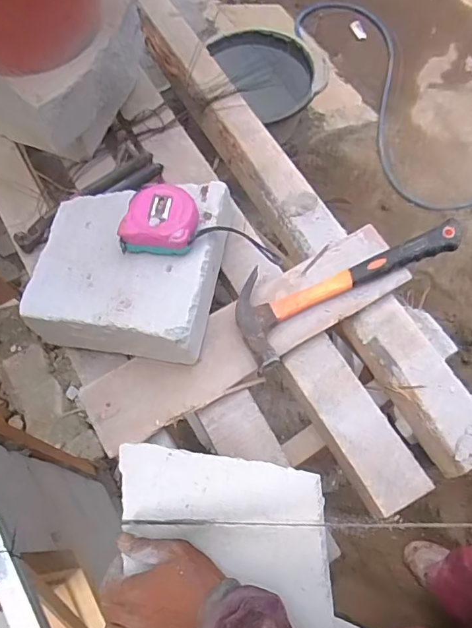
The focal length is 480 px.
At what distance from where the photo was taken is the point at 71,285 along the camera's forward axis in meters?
0.552

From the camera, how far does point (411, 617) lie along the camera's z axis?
118.6 centimetres

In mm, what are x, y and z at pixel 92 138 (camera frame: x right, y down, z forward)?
(-199, -240, 697)

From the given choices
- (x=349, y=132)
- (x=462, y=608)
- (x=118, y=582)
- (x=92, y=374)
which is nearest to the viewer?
(x=118, y=582)

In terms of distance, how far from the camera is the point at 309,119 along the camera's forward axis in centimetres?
242.9

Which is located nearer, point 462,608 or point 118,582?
point 118,582

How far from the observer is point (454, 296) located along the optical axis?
2.122m

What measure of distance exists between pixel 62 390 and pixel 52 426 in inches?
5.89

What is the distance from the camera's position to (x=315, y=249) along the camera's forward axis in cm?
64.8

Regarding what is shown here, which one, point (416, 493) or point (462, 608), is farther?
point (462, 608)

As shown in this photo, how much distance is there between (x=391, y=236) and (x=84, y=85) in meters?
1.952

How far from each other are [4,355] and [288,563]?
182.4 cm

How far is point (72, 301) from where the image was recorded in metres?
0.539

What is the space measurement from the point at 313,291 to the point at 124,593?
1.244 feet

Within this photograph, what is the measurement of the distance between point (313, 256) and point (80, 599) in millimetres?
770

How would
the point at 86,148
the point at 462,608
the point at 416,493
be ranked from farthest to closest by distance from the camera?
the point at 462,608, the point at 86,148, the point at 416,493

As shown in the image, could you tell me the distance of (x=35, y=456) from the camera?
1122 millimetres

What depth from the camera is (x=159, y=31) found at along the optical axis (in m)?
0.856

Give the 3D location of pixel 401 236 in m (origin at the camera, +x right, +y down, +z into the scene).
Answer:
(0.778, -0.353, 2.349)

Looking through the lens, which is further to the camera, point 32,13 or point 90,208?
point 90,208

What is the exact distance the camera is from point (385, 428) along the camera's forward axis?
552mm

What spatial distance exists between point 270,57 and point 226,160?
5.672 feet

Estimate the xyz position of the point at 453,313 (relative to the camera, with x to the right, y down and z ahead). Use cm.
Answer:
(87.1, 0.7, 196.8)
